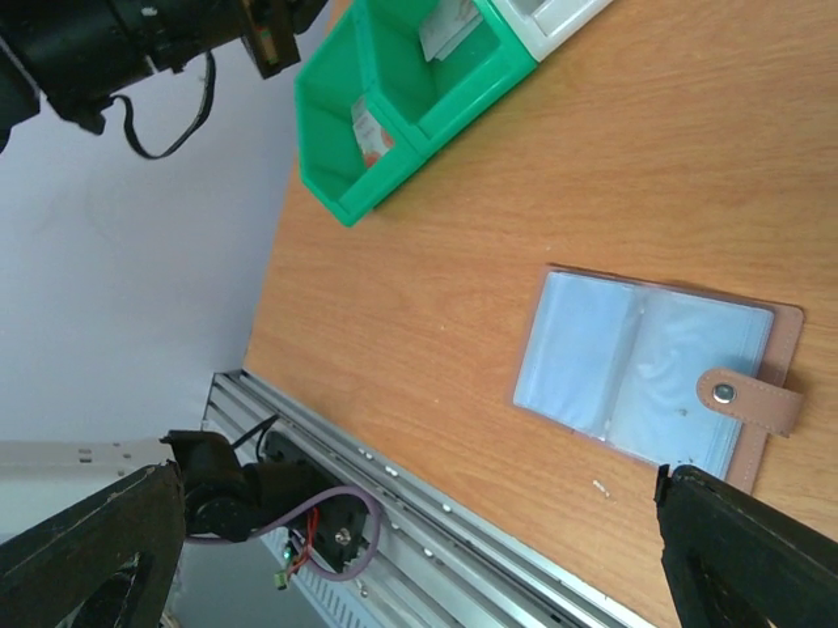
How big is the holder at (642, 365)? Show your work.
Physical size: about 16.0 cm
Opposite edges: (529, 335), (800, 407)
Size in pixels = sqrt((800 - 529)^2 + (407 - 335)^2) = 280 px
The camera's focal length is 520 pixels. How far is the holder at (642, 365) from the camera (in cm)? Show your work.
Depth = focal length * physical size / size in pixels = 520 * 16.0 / 280 = 29.7 cm
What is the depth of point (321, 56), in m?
0.530
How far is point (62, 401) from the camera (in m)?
0.655
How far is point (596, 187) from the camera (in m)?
0.348
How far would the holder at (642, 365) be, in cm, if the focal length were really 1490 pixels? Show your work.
Depth = focal length * physical size / size in pixels = 1490 * 16.0 / 280 = 85.1 cm
